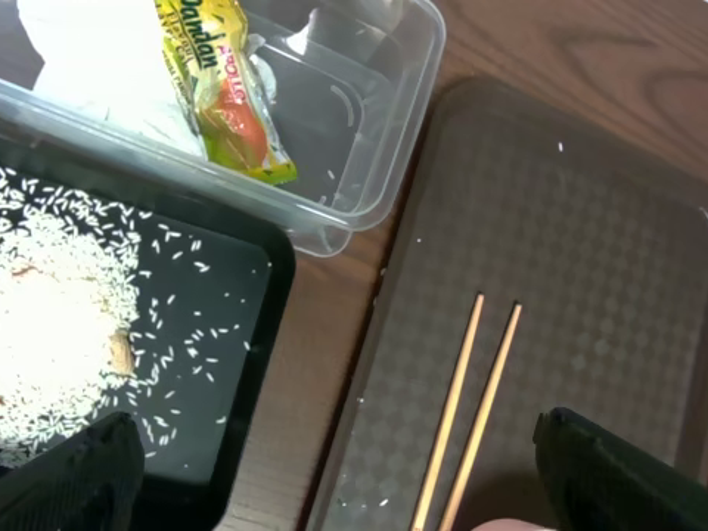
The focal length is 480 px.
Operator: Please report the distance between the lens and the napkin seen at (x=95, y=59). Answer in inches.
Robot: 10.4 in.
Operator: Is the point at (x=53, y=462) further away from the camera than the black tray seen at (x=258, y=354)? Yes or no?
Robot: No.
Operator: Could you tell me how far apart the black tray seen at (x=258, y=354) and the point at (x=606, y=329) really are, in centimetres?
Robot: 27.4 cm.
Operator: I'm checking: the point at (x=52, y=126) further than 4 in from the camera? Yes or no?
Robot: Yes.
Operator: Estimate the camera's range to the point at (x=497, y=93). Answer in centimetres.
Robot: 37.4 cm.
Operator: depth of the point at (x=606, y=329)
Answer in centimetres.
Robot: 38.7 cm.
